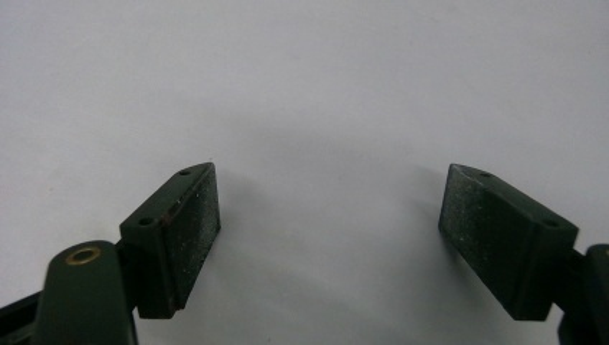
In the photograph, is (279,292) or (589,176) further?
(589,176)

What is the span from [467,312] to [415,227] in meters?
0.040

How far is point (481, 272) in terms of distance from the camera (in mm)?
87

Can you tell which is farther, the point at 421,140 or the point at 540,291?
the point at 421,140

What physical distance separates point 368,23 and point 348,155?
9.0 centimetres

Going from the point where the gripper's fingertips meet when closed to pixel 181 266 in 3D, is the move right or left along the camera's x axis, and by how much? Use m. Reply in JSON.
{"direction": "left", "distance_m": 0.039}

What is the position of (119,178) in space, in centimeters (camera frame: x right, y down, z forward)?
(-8.9, 0.3, 14.9)

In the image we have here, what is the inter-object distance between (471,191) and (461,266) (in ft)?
0.195

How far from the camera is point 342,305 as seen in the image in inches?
5.12

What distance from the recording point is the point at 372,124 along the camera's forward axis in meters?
0.163

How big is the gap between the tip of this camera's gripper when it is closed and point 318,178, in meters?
0.039

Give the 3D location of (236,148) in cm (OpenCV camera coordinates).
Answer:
(-3.4, -1.2, 15.7)

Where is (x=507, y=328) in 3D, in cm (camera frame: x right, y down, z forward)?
(7.3, 5.6, 11.0)

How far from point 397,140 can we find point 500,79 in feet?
0.244

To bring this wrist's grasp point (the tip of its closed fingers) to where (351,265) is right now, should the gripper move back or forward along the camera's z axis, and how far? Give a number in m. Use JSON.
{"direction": "forward", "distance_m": 0.024}

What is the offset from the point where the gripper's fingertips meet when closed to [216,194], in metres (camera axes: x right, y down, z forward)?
(-0.041, 0.002, 0.004)

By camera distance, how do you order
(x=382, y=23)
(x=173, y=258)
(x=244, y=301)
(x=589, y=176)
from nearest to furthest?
1. (x=173, y=258)
2. (x=244, y=301)
3. (x=589, y=176)
4. (x=382, y=23)

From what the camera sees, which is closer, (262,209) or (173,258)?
(173,258)

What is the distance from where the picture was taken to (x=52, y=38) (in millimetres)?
181

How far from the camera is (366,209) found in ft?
0.479

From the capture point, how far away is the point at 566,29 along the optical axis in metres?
0.190

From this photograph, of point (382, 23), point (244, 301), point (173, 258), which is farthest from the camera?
point (382, 23)

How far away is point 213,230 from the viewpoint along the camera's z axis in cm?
11.2

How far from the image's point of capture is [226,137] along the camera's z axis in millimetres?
159

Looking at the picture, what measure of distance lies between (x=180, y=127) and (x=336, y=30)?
106 mm

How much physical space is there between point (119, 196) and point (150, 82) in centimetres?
6.5

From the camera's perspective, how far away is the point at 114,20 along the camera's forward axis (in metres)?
0.186
